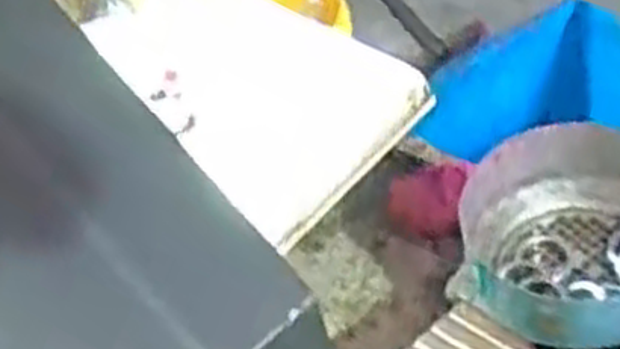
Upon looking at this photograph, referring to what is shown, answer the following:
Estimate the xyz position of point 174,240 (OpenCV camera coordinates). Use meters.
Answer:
(-0.061, 0.030, 0.517)

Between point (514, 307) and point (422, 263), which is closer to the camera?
point (514, 307)

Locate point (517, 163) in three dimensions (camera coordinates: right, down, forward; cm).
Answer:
(18.5, -1.0, 99.4)

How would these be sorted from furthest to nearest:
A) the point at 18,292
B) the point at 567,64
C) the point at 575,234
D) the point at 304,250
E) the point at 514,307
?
the point at 567,64 → the point at 304,250 → the point at 575,234 → the point at 514,307 → the point at 18,292

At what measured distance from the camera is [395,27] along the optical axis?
2.368m

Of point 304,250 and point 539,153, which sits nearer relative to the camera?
point 539,153

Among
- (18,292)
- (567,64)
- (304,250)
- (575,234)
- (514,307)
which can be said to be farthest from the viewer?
(567,64)

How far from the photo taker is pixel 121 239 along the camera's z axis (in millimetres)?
506

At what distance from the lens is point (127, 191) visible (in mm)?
514

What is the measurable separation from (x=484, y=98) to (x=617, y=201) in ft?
2.652

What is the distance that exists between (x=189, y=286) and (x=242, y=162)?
0.526 m

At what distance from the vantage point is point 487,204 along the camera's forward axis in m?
0.981

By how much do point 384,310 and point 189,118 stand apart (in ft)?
0.930

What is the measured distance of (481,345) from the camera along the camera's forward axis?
981mm

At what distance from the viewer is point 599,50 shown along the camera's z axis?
6.224 feet

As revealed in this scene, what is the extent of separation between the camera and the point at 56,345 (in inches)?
18.96

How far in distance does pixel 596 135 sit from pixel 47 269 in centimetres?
65.2

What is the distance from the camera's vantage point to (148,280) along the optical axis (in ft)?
1.669

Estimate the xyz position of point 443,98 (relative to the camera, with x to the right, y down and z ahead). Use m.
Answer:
(0.212, -0.120, 1.776)

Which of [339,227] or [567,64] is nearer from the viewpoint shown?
[339,227]

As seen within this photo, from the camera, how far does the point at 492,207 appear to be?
0.991 meters

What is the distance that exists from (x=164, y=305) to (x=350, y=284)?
2.175 ft

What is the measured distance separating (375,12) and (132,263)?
2.013 metres
